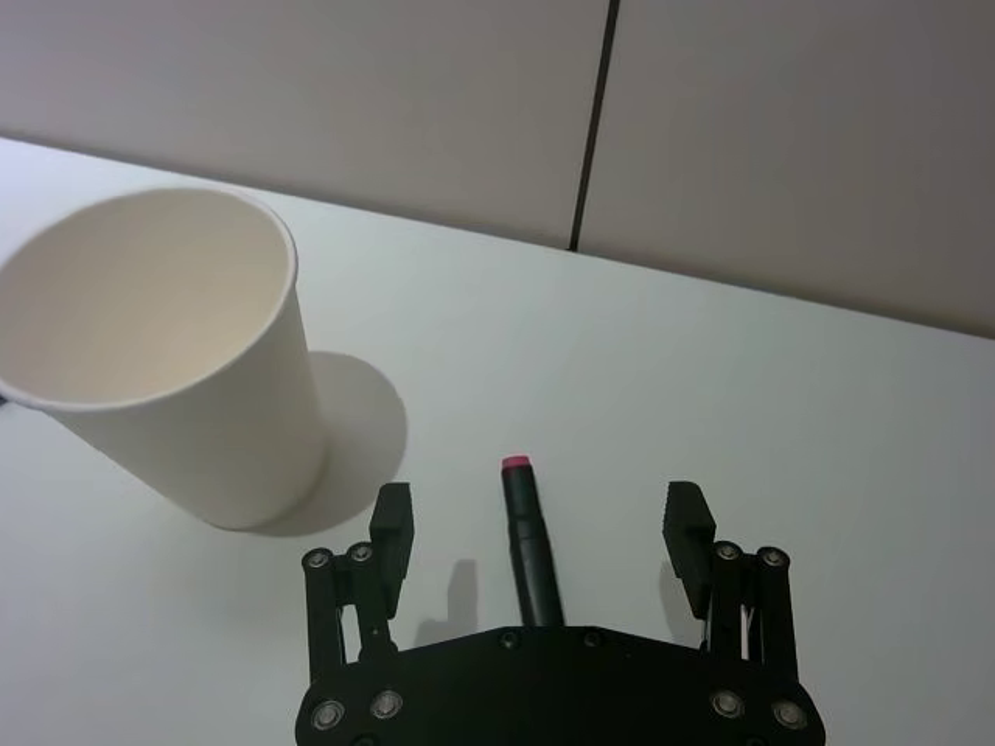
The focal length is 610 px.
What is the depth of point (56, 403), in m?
0.149
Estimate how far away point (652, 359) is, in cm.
30.8
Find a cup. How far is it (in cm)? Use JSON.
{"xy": [171, 358], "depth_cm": 22.1}
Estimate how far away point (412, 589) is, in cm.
23.8
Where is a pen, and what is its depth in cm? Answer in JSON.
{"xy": [529, 544], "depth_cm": 23.6}
